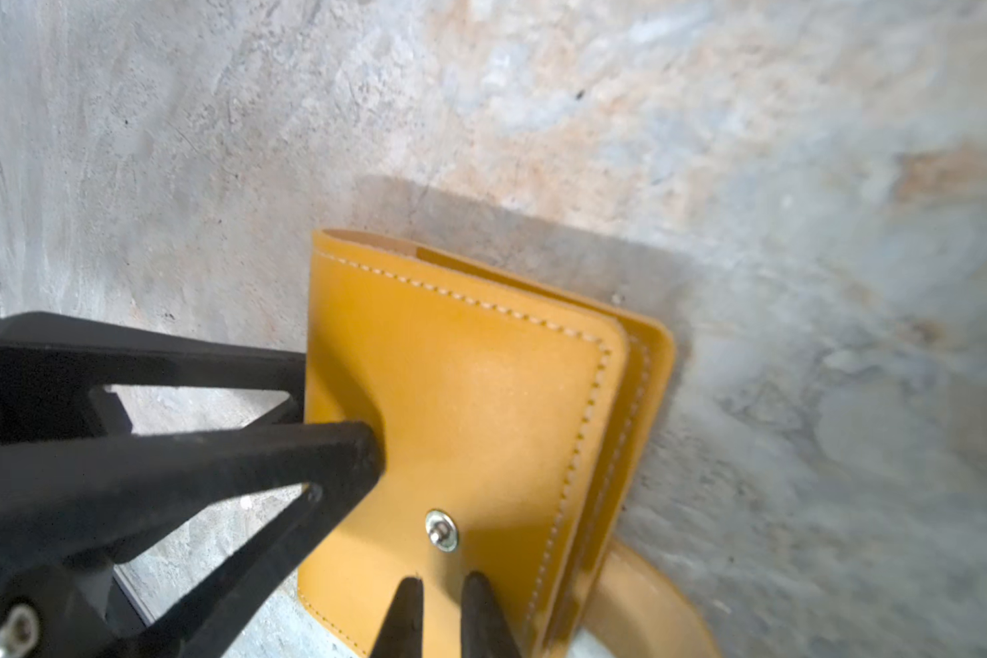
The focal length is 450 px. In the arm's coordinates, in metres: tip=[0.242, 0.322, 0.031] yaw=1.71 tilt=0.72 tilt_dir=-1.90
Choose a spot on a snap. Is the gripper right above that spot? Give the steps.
Snap: pixel (440, 530)
Spot straight below the gripper: (448, 587)
Error right in the image ≈ -0.002 m
Error up in the image ≈ 0.011 m
Image right, in the arm's axes = (cos(yaw), sin(yaw)) = (cos(1.71), sin(1.71)) = (-0.139, 0.990)
Image up, in the arm's axes = (-sin(yaw), cos(yaw)) = (-0.990, -0.139)
Move = error right * image right + error up * image up = -0.002 * (-0.139, 0.990) + 0.011 * (-0.990, -0.139) = (-0.011, -0.004) m
New position = tip + move = (0.242, 0.322) + (-0.011, -0.004) = (0.231, 0.318) m
Distance to move = sqrt((-0.011)^2 + (-0.004)^2) = 0.012 m
Lined up (within 0.02 m)? 0.012 < 0.02, so yes
